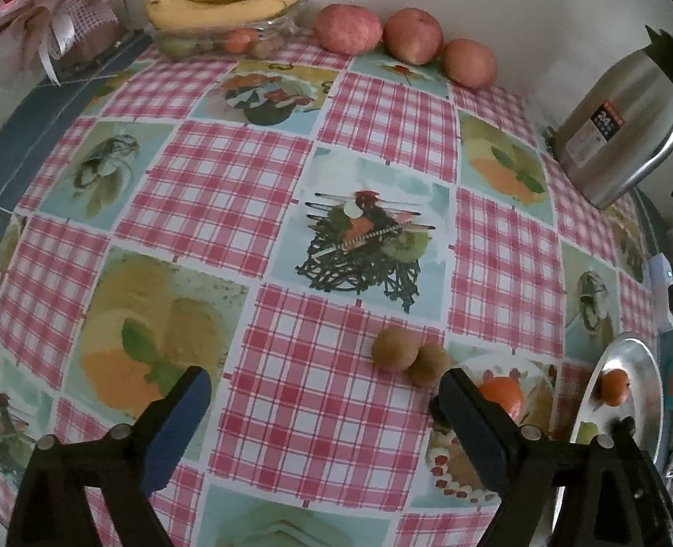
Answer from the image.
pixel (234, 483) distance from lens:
5 inches
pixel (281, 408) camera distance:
6 inches
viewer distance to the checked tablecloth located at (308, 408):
6 inches
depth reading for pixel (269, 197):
8 inches
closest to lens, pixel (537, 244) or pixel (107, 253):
pixel (107, 253)
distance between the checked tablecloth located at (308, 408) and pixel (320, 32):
14 inches
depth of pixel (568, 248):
9 inches
